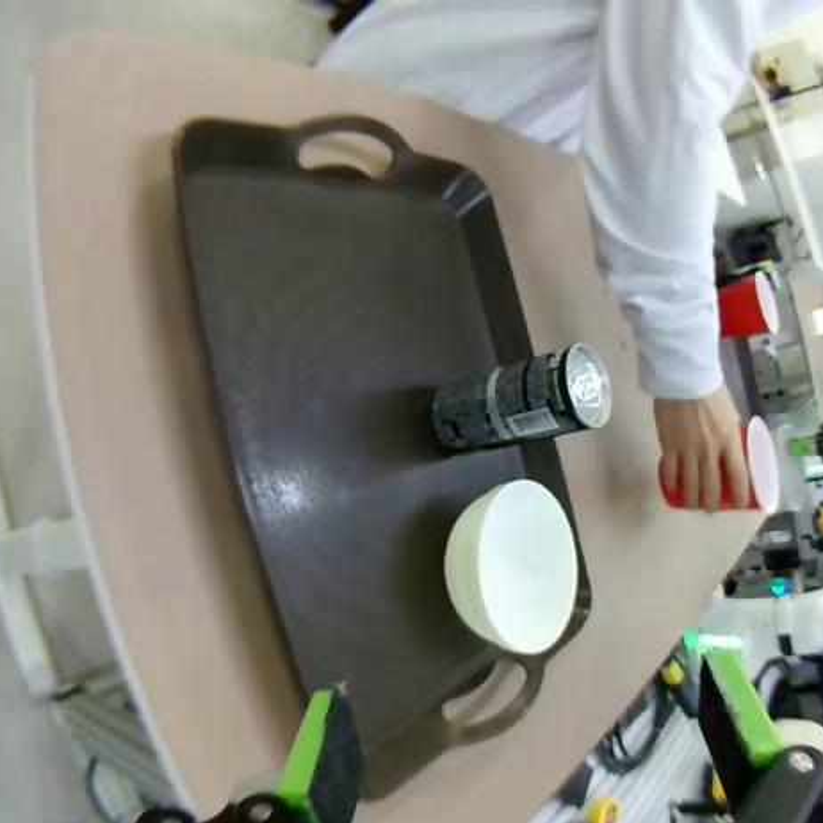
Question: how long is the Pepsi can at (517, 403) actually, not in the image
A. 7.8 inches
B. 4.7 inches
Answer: B

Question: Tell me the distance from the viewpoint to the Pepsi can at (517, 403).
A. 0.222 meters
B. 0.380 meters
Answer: B

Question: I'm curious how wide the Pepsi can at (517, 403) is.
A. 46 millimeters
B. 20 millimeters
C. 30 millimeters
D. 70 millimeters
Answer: A

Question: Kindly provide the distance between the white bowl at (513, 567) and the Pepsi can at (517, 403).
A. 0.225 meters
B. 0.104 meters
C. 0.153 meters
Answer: B

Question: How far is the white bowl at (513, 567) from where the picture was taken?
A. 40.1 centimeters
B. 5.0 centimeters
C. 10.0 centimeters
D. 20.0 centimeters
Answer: A

